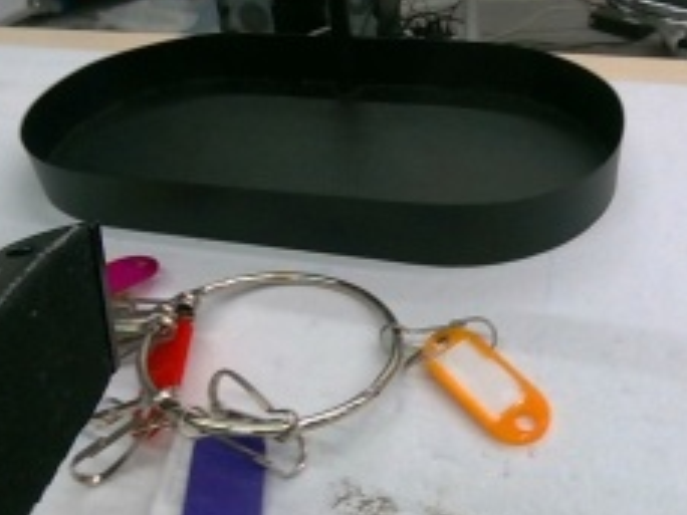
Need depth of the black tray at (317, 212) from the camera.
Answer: That's 261 mm.
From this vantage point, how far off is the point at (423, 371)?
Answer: The camera is 222 mm from the point at (423, 371).
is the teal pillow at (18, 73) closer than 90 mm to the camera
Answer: I don't see any teal pillow in this image.
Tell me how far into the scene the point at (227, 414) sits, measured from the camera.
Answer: Looks like 202 mm.
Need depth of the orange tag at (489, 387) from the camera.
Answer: Depth: 213 mm.
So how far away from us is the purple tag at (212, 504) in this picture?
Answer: The camera is 184 mm from the purple tag at (212, 504).
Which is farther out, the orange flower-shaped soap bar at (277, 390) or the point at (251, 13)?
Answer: I can't spot any orange flower-shaped soap bar.
